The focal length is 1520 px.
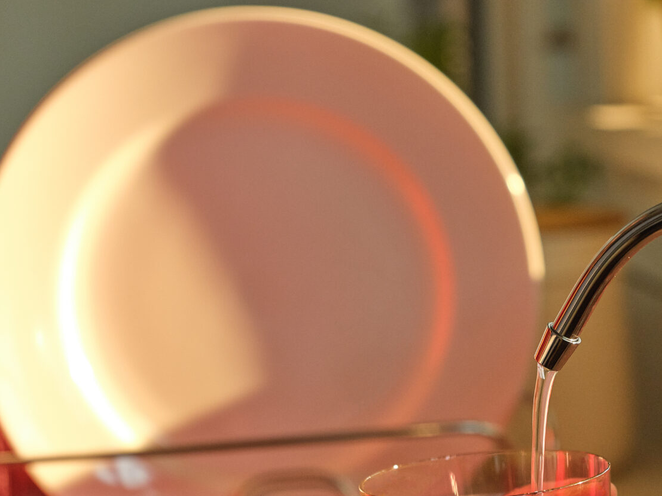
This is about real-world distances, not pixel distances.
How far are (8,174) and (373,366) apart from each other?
0.85 feet

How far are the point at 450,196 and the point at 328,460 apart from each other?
186mm

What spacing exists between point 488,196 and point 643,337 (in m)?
0.52

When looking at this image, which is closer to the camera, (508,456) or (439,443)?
(508,456)

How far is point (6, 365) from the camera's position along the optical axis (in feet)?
3.08

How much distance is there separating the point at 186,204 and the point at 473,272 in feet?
0.62

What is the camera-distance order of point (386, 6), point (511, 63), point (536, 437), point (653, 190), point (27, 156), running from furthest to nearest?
point (386, 6) > point (511, 63) > point (653, 190) > point (27, 156) > point (536, 437)

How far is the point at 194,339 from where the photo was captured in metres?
0.98

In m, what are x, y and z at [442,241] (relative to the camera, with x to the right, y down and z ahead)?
(0.07, 0.00, 0.98)

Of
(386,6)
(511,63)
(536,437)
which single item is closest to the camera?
(536,437)

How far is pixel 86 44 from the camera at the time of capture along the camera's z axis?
10.2ft

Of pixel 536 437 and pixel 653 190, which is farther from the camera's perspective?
pixel 653 190

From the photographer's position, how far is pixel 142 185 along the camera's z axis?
0.98 m

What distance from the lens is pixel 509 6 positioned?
2.35m

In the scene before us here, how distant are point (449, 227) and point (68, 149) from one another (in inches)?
9.6

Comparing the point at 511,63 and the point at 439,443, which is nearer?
the point at 439,443

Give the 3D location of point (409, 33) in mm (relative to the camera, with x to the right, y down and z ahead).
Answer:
(138, -373, 2653)

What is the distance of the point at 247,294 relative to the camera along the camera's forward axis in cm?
98

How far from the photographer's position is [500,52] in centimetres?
245

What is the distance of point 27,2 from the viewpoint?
3.09 meters

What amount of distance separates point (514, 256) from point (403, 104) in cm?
12

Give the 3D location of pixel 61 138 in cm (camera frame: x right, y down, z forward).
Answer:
(-17, -7, 96)

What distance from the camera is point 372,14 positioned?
121 inches
